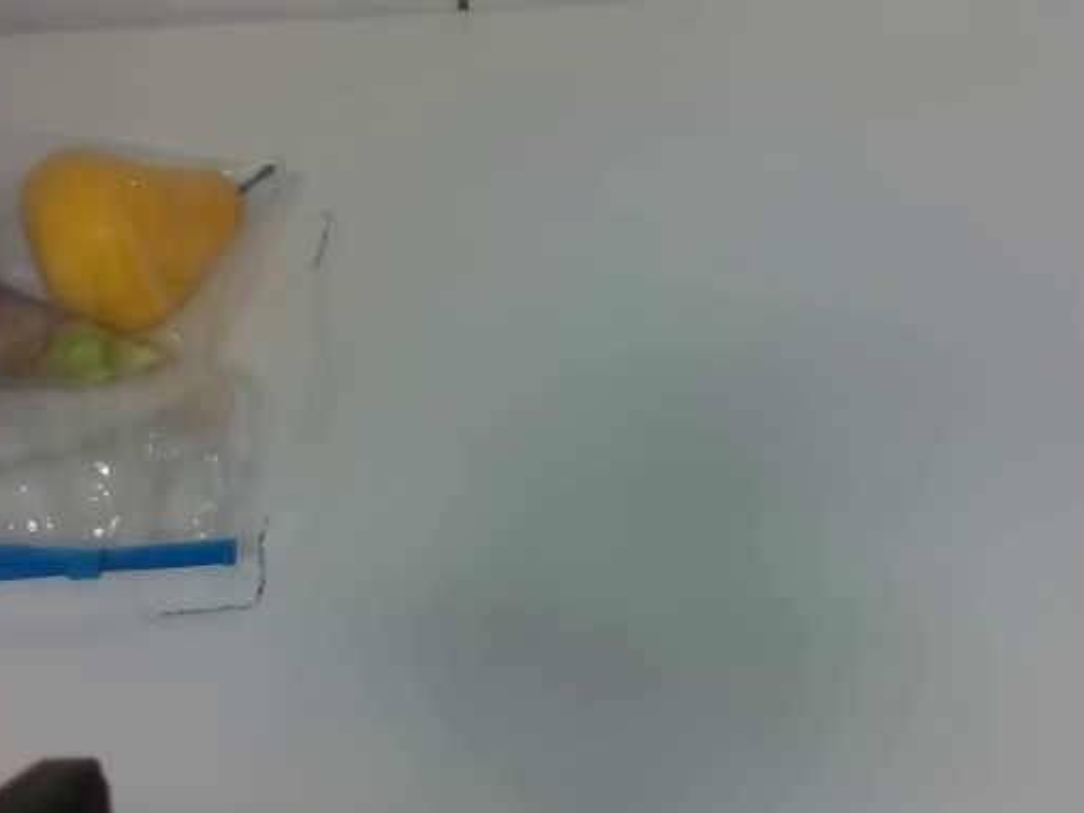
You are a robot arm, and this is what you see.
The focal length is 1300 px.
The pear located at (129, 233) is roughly 8 cm across.
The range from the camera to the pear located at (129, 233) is 50 cm.
